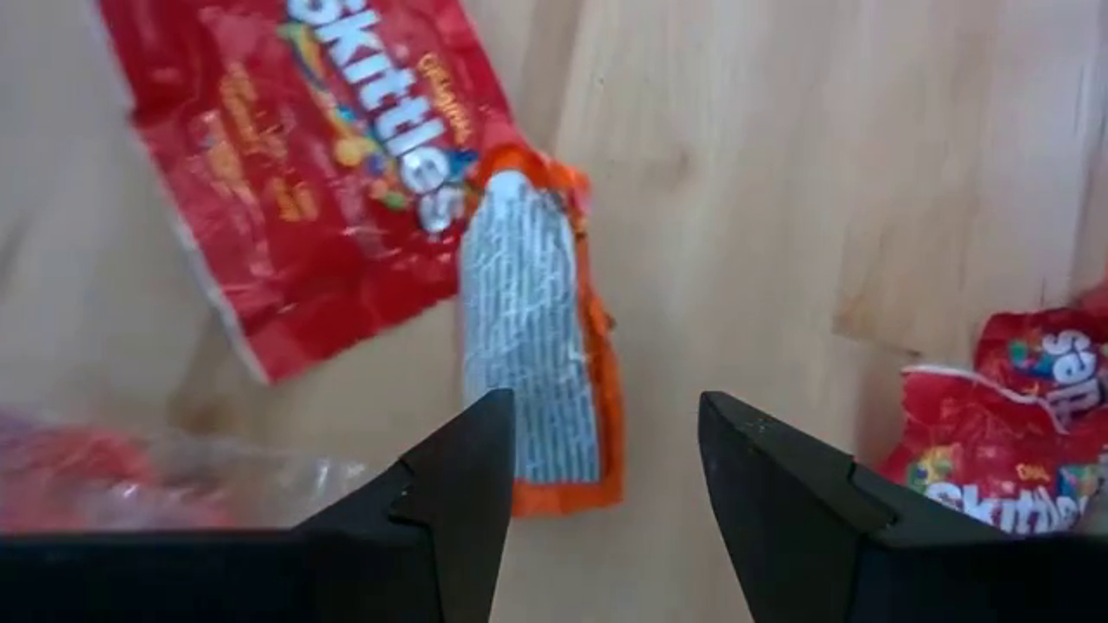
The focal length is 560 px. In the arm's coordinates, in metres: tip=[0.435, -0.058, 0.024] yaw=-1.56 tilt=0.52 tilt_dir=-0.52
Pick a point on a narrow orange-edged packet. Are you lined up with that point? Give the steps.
Narrow orange-edged packet: at (537, 346)
Where the gripper would land: (598, 412)
Error right in the image ≈ -0.013 m
Error up in the image ≈ 0.013 m
Image right, in the arm's axes = (cos(yaw), sin(yaw)) = (cos(-1.56), sin(-1.56)) = (0.011, -1.000)
Image up, in the arm's axes = (-sin(yaw), cos(yaw)) = (1.000, 0.011)
Move = error right · image right + error up · image up = -0.013 · (0.011, -1.000) + 0.013 · (1.000, 0.011) = (0.013, 0.013) m
New position = tip + move = (0.435, -0.058) + (0.013, 0.013) = (0.448, -0.045) m
Length of the move = √(0.013² + 0.013²) = 0.018 m
Lined up (within 0.02 m)? 0.018 < 0.02, so yes
